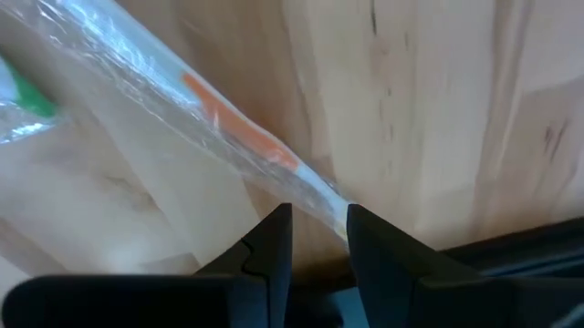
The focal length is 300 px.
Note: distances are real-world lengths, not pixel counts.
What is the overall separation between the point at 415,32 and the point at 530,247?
169 millimetres

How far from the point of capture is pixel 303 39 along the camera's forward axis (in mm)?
106

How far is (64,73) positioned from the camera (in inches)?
4.05

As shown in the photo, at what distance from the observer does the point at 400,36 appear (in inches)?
4.34

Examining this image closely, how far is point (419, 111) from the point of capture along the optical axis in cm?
13.1

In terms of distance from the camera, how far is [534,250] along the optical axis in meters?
0.19

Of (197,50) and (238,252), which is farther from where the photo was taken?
(197,50)

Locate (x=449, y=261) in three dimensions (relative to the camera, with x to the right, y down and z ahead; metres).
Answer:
(0.035, 0.021, 0.064)

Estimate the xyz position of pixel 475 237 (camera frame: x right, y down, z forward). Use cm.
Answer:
(12.0, 4.7, 19.2)

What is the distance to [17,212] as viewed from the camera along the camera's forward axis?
13.5cm

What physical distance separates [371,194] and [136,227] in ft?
0.40

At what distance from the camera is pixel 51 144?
11.8 centimetres

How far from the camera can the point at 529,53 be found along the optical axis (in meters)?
0.12

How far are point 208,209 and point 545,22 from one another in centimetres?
16.4

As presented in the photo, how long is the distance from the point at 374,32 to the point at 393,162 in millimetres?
64

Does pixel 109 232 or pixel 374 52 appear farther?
pixel 109 232

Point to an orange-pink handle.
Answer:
(238, 128)
